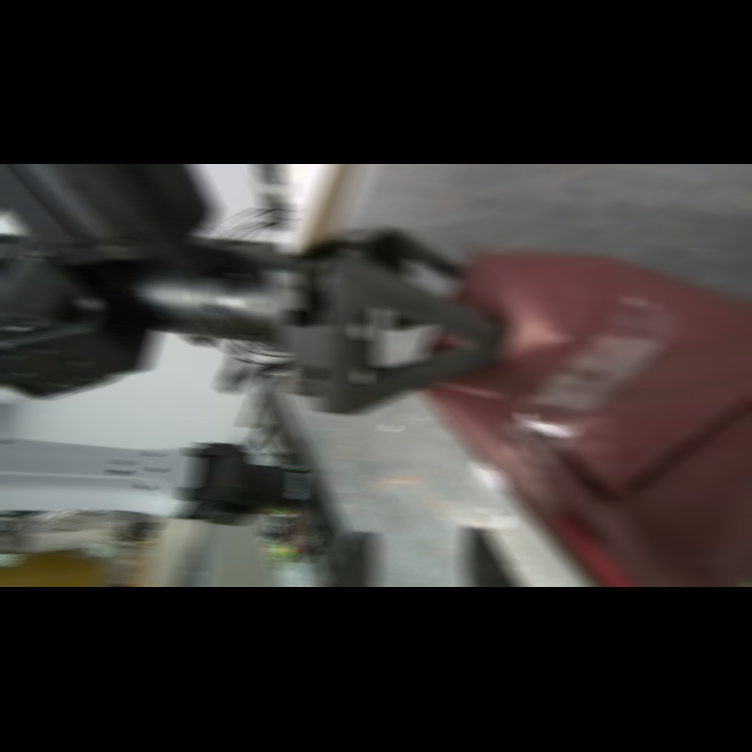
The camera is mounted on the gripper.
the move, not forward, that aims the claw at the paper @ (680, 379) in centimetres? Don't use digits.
Eight centimetres to the right / four centimetres up.

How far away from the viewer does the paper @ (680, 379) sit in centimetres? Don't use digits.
Nine centimetres.

